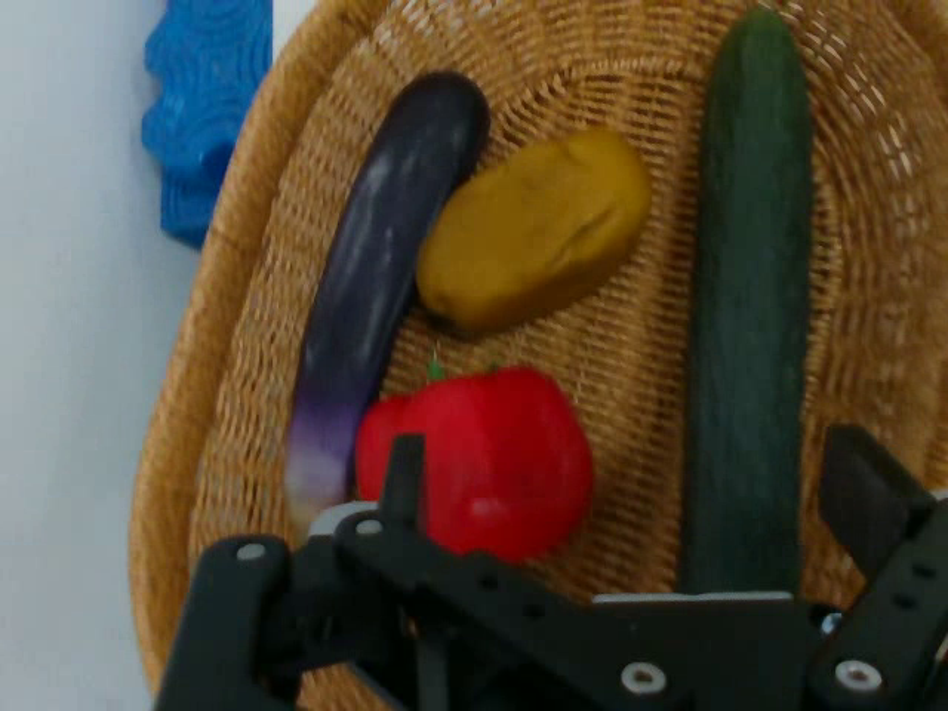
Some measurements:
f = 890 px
- need distance the long dark green cucumber at pixel (748, 296) to the red pepper at pixel (480, 458)
- The distance is about 10 cm.
- Width across the brown potato at pixel (533, 227), please.
- Around 6 cm, I'd say.
- In terms of depth, which comes first from the camera: the purple eggplant at pixel (379, 283) or the brown potato at pixel (533, 227)?
- The brown potato is the nearer one.
- How far from the camera would you say the basket at pixel (224, 443) is?
- Close to 35 cm.
